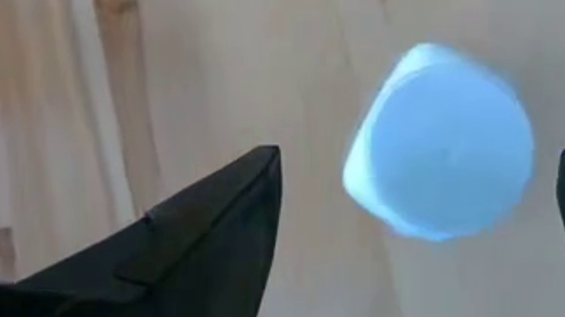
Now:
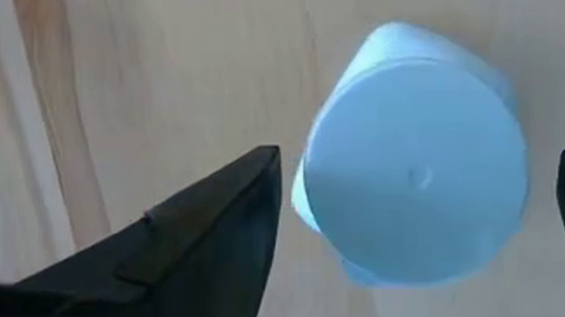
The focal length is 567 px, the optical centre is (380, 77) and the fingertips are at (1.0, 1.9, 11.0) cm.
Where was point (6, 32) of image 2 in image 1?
[89, 46]
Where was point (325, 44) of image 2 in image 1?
[361, 62]
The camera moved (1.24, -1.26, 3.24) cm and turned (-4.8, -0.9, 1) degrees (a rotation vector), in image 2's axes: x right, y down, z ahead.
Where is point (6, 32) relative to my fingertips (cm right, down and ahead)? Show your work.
Match in image 1: (89, 46)
Lens distortion: small
With the camera's turn undone = (89, 46) rotated by (4.8, 0.9, -1) degrees = (97, 3)
Disparity in x = 97 - 6 = 91 px
Pixels from centre = 97 - 380 = -283 px
Depth = (focal length * move right - pixels from centre * move ahead) / disparity = (567 * 1.24 - (-283) * 3.24) / 91 = (703.08 - (-916.92)) / 91 = 1620 / 91 = 17.8 cm
Right of the camera ≈ -11.9 cm
Down from the camera ≈ -1.5 cm
From the fingertips = (right, down, depth) - fingertips = (-11.9, -1.5, 17.8) - (1.0, 1.9, 11.0) = (-12.9, -3.4, 6.8) cm
Would closing now pinch that exact spot? no
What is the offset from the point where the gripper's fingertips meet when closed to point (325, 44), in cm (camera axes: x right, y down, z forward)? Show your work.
Match in image 1: (361, 62)
Lens distortion: small
With the camera's turn undone = (361, 62) rotated by (4.8, 0.9, -1) degrees = (369, 15)
Disparity in x = 369 - 325 = 44 px
Pixels from centre = 369 - 380 = -11 px
Depth = (focal length * move right - pixels from centre * move ahead) / disparity = (567 * 1.24 - (-11) * 3.24) / 44 = (703.08 - (-35.64)) / 44 = 738.72 / 44 = 16.8 cm
Right of the camera = (x - centre x) * depth / focal length = (325 - 380) * 16.8 / 567 = -1.6 cm
Down from the camera = (y - centre y) * depth / focal length = (44 - 77) * 16.8 / 567 = -1.0 cm
From the fingertips = (right, down, depth) - fingertips = (-1.6, -1.0, 16.8) - (1.0, 1.9, 11.0) = (-2.6, -2.9, 5.8) cm
Would closing now pinch that exact spot? no
